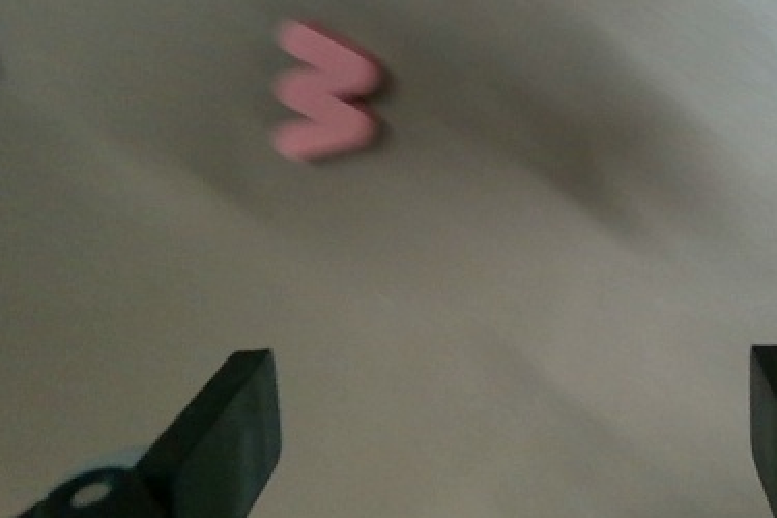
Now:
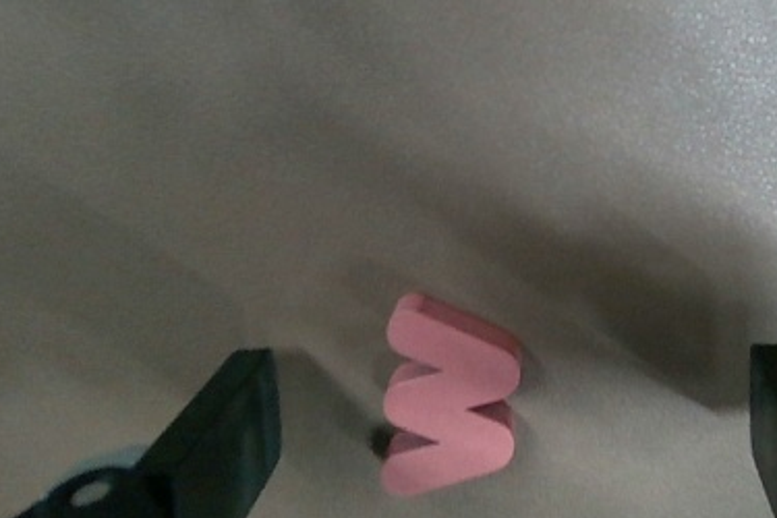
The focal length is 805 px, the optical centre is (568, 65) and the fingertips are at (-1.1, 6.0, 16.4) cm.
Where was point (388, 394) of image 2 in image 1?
[275, 79]
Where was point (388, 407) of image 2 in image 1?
[278, 90]
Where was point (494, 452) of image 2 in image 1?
[353, 129]
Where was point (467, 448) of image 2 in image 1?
[332, 123]
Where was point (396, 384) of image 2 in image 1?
[282, 73]
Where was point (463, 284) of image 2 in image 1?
[347, 22]
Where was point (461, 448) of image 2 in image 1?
[328, 123]
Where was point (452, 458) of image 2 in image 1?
[322, 130]
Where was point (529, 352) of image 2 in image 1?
[391, 71]
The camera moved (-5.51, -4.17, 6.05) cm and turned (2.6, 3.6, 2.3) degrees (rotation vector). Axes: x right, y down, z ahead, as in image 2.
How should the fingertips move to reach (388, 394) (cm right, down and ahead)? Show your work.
Match in image 1: (275, 79)
Lens distortion: small
With the camera's turn undone = (275, 79) rotated by (-2.6, -3.6, -2.3) degrees = (217, 130)
Disparity in y = 130 - 394 = -264 px
Pixels from centre = 130 - 65 = 65 px
Depth = (focal length * move down - pixels from centre * move ahead) / disparity = (805 * (-4.17) - 65 * 6.05) / (-264) = (-3356.85 - 393.25) / (-264) = -3750.1 / (-264) = 14.2 cm
Right of the camera = (x - centre x) * depth / focal length = (388 - 568) * 14.2 / 805 = -3.2 cm
Down from the camera = (y - centre y) * depth / focal length = (394 - 65) * 14.2 / 805 = 5.8 cm
Offset = (right, down, depth) - fingertips = (-3.2, 5.8, 14.2) - (-1.1, 6.0, 16.4) = (-2.1, -0.2, -2.2) cm
Between the fingers? maybe
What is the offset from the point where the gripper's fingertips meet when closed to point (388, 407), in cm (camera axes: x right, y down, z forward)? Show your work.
Match in image 1: (278, 90)
Lens distortion: small
With the camera's turn undone = (278, 90) rotated by (-2.6, -3.6, -2.3) degrees = (221, 141)
Disparity in y = 141 - 407 = -266 px
Pixels from centre = 141 - 65 = 76 px
Depth = (focal length * move down - pixels from centre * move ahead) / disparity = (805 * (-4.17) - 76 * 6.05) / (-266) = (-3356.85 - 459.8) / (-266) = -3816.65 / (-266) = 14.3 cm
Right of the camera = (x - centre x) * depth / focal length = (388 - 568) * 14.3 / 805 = -3.2 cm
Down from the camera = (y - centre y) * depth / focal length = (407 - 65) * 14.3 / 805 = 6.1 cm
Offset = (right, down, depth) - fingertips = (-3.2, 6.1, 14.3) - (-1.1, 6.0, 16.4) = (-2.1, 0.1, -2.1) cm
Between the fingers? maybe
